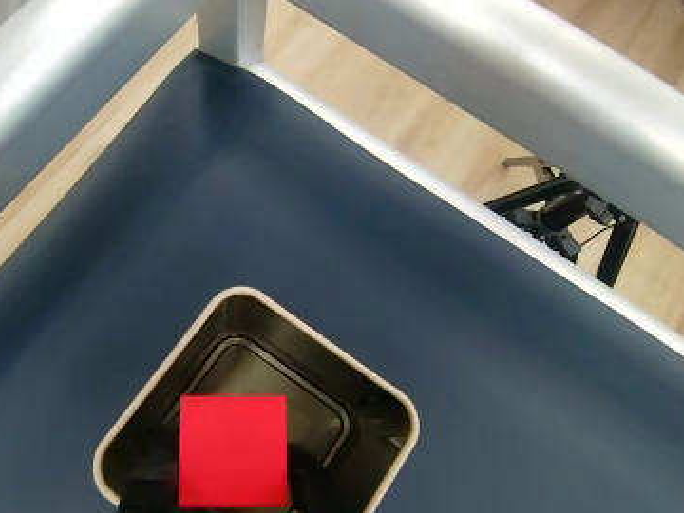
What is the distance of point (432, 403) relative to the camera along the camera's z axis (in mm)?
202

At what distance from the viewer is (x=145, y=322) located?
0.18 meters

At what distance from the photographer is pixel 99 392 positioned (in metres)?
0.17

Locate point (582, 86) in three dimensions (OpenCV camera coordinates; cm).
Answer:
(7.3, -5.2, 17.5)

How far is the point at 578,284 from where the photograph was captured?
0.776 ft

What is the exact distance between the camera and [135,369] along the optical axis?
0.573 ft

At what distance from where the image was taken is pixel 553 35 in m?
0.18

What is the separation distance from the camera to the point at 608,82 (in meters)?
0.18

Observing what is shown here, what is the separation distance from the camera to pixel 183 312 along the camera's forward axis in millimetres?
187

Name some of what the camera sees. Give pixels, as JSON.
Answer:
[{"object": "container", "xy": [369, 413]}, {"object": "red cube", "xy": [230, 447]}, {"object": "silver frame rail", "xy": [35, 86]}]
